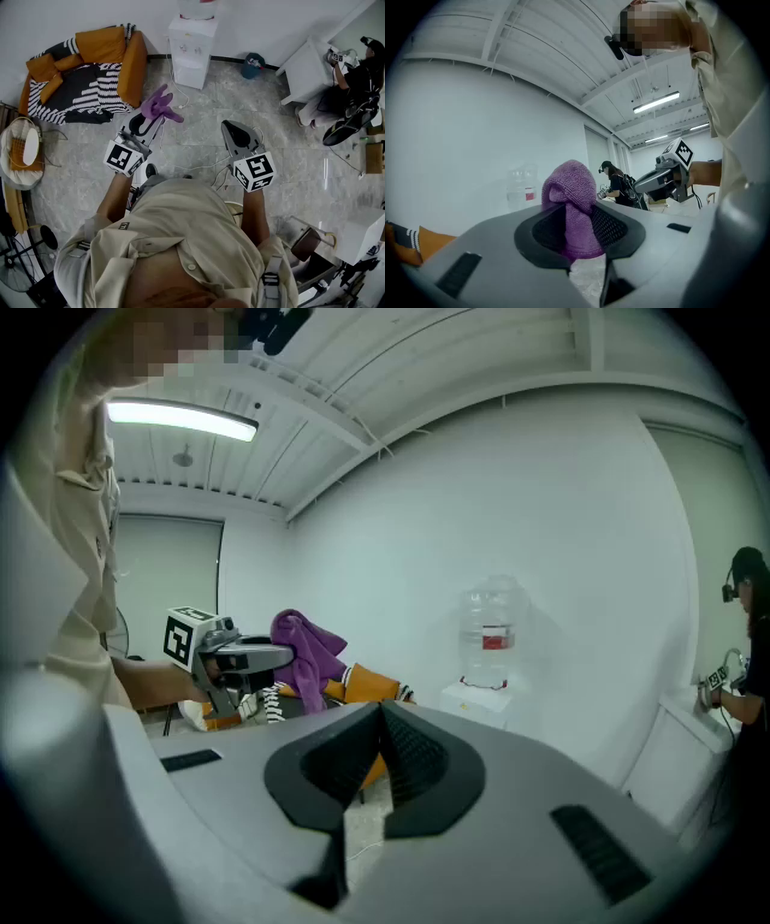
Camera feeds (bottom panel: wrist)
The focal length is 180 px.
(1) How far is the bottle at <492, 608> from where the picture was taken (feet)? Digits only.
Solution: 2.3
(2) Length of the straight line joining the surface at <336, 550> and the surface at <319, 517> (feet)? Digits only.
Solution: 2.3
(3) Is the camera more than 2.2 feet away from the surface at <387, 532>? Yes or no?
Solution: yes
(4) The surface at <413, 557> and the surface at <319, 517>: how much farther off is the second one (feet)? Digits only.
Solution: 2.6
(5) For this image, determine the depth of the surface at <448, 646>. Report lengths in feet. Digits only.
Solution: 3.8
(6) Guess how far the surface at <454, 534> is from the lens. Report lengths in feet. Digits only.
Solution: 3.6
(7) depth of the surface at <336, 550>
Report lengths in feet. Digits only.
Solution: 6.1
(8) Range to the surface at <220, 599> (feet)? Digits only.
Solution: 6.2
